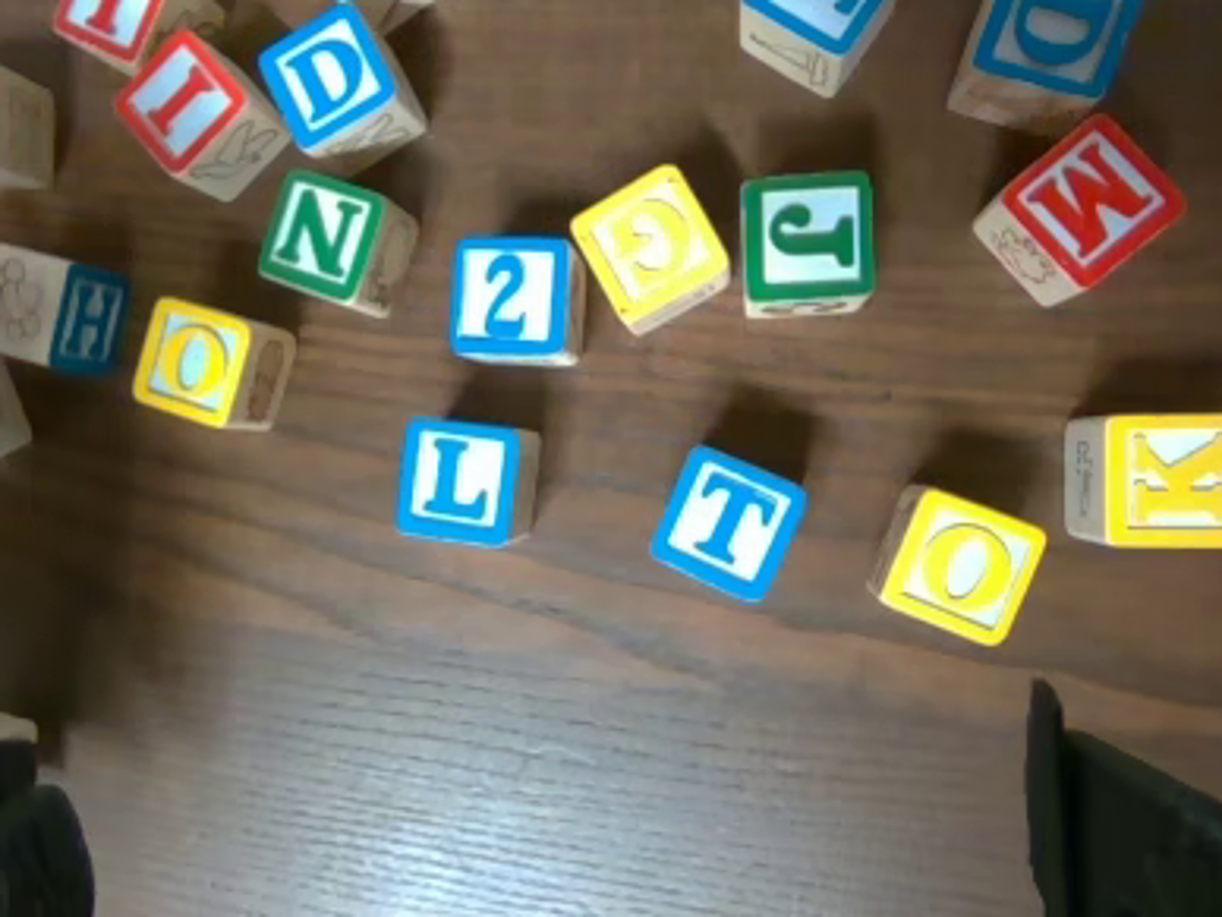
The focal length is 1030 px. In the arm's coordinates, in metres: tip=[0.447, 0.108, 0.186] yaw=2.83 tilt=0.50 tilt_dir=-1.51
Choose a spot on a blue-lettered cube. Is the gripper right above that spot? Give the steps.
Blue-lettered cube: pixel (738, 505)
Going straight down, the gripper lands at: (666, 625)
Error right in the picture ≈ 0.020 m
Error up in the picture ≈ 0.034 m
Picture right, in the arm's axes = (cos(yaw), sin(yaw)) = (cos(2.83), sin(2.83)) = (-0.952, 0.307)
Picture up, in the arm's axes = (-sin(yaw), cos(yaw)) = (-0.307, -0.952)
Move = error right · picture right + error up · picture up = 0.020 · (-0.952, 0.307) + 0.034 · (-0.307, -0.952) = (-0.029, -0.026) m
Goal = tip + move = (0.447, 0.108) + (-0.029, -0.026) = (0.418, 0.082) m
Length of the move = √((-0.029)² + (-0.026)²) = 0.039 m
Lined up (within 0.02 m)? 0.039 ≥ 0.02, so no
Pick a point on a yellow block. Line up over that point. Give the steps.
Yellow block: pixel (968, 556)
Going straight down, the gripper lands at: (666, 625)
Error right in the picture ≈ 0.073 m
Error up in the picture ≈ 0.022 m
Picture right, in the arm's axes = (cos(yaw), sin(yaw)) = (cos(2.83), sin(2.83)) = (-0.952, 0.307)
Picture up, in the arm's axes = (-sin(yaw), cos(yaw)) = (-0.307, -0.952)
Move = error right · picture right + error up · picture up = 0.073 · (-0.952, 0.307) + 0.022 · (-0.307, -0.952) = (-0.076, 0.001) m
Goal = tip + move = (0.447, 0.108) + (-0.076, 0.001) = (0.371, 0.109) m
Length of the move = √((-0.076)² + 0.001²) = 0.076 m
Lined up before moving (within 0.02 m)? 0.076 ≥ 0.02, so no
